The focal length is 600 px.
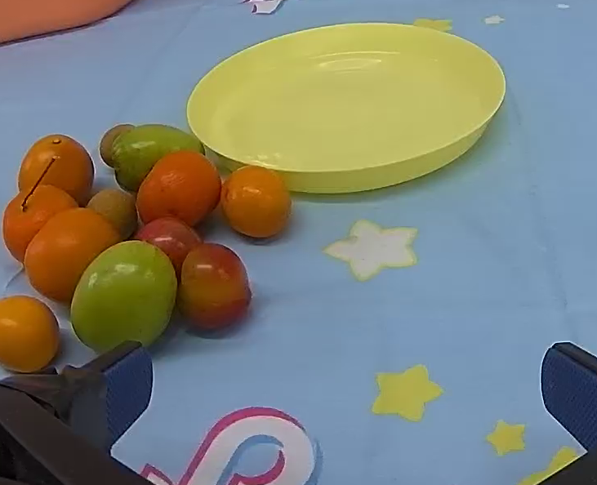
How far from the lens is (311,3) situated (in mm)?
513

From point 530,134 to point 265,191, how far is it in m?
0.151

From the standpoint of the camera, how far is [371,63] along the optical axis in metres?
0.390

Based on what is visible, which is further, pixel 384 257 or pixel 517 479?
pixel 384 257

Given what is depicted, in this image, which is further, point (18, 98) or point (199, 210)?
point (18, 98)

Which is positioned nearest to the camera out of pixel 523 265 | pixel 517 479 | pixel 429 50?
pixel 517 479

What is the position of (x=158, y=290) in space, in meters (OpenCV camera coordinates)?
(-0.050, 0.017, 0.212)

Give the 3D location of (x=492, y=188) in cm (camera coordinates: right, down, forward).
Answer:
(9.1, -2.5, 27.8)

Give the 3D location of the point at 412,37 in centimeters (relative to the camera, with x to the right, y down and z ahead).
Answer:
(7.5, -13.6, 38.6)

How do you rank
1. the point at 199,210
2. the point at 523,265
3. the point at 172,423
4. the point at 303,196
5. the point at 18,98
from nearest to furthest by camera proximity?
the point at 172,423 < the point at 523,265 < the point at 199,210 < the point at 303,196 < the point at 18,98

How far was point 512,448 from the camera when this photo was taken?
17.7 cm

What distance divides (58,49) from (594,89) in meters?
0.464

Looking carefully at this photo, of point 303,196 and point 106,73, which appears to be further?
point 106,73

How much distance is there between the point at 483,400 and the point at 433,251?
77 millimetres

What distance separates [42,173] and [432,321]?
19.8 centimetres

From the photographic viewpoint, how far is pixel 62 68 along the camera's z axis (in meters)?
0.487

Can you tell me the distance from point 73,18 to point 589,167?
0.500 meters

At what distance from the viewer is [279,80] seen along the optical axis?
15.34 inches

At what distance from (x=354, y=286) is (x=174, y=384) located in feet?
0.264

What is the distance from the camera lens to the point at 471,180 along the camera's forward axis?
0.283 meters

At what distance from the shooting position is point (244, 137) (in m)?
0.337

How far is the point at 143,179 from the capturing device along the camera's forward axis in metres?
0.285

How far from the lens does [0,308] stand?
220 mm
